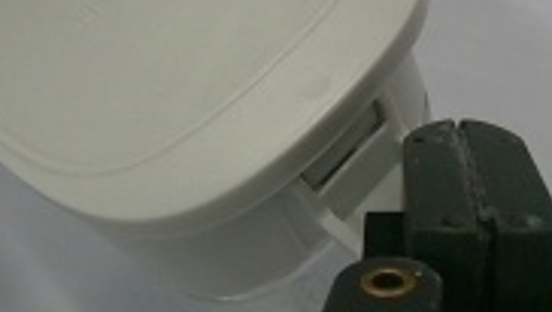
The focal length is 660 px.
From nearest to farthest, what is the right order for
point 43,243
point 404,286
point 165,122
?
point 404,286 < point 165,122 < point 43,243

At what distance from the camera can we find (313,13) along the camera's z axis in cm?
10.7

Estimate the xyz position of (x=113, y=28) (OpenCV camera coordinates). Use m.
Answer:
(-0.027, -0.022, 0.120)

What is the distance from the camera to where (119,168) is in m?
0.106

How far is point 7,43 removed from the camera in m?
0.126

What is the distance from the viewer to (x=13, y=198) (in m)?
0.263

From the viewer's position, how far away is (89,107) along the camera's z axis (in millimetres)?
114

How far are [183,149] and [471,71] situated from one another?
0.147 meters

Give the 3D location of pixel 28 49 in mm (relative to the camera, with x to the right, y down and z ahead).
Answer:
(-42, -18, 124)

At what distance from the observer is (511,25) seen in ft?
0.746

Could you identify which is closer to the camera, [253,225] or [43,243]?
[253,225]

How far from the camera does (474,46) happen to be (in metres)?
0.228

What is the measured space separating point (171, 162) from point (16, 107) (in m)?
0.032

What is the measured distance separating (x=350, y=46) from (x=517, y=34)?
0.146 metres

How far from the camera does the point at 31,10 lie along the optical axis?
0.420ft

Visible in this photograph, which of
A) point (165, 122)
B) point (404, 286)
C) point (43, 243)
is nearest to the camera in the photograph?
point (404, 286)

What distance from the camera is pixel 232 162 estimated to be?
0.329 ft

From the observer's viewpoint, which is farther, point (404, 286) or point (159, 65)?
point (159, 65)

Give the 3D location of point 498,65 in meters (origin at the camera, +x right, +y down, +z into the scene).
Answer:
(0.078, -0.032, 0.220)

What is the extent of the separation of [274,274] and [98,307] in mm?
110

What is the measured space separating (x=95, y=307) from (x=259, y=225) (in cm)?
12.4

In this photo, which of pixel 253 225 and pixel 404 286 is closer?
pixel 404 286

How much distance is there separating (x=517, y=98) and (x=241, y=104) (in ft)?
0.450
